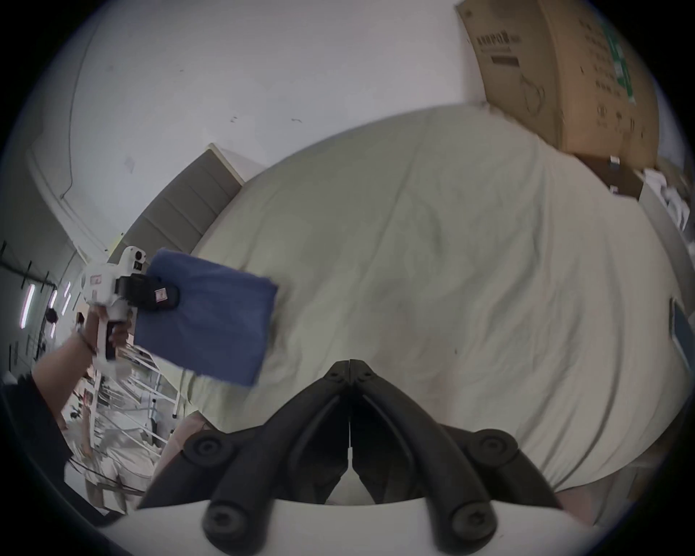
Along the viewing direction, how far away is point x=302, y=247?
Options: 1841 millimeters | 843 millimeters | 4020 millimeters | 386 millimeters

386 millimeters

Please report the distance between the lens and point x=456, y=165.
Options: 1470 millimeters | 708 millimeters | 341 millimeters

341 millimeters

How far does the camera sit from point x=497, y=339?
Options: 44 millimeters | 23 millimeters | 167 millimeters | 86 millimeters

167 millimeters

How far from the camera would you say point x=361, y=262 is?
Options: 85 millimeters | 160 millimeters | 560 millimeters | 299 millimeters

299 millimeters

Checking: how far is point x=256, y=332 from my camera right now?
Options: 406 millimeters | 581 millimeters | 284 millimeters | 832 millimeters

284 millimeters

Please report the distance between the lens and point x=323, y=337.
Options: 257 millimeters | 180 millimeters

257 millimeters

